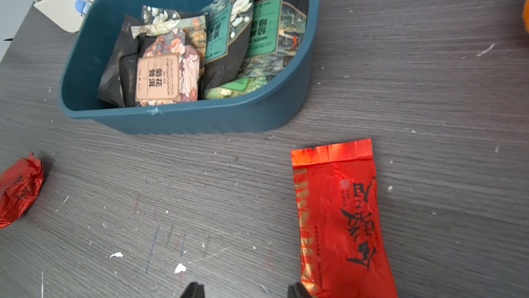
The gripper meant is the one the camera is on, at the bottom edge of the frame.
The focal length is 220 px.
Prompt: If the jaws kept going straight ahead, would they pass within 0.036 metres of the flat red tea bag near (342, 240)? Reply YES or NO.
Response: NO.

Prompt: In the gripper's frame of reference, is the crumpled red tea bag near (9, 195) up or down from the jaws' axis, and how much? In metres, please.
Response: Down: 0.063 metres.

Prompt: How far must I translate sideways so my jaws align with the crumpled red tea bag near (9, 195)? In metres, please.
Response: Left: 0.292 metres.

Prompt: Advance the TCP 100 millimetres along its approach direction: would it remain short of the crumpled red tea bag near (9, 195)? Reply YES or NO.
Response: YES.

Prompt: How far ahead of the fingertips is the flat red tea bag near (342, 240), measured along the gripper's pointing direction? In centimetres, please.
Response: Roughly 4.4 centimetres.

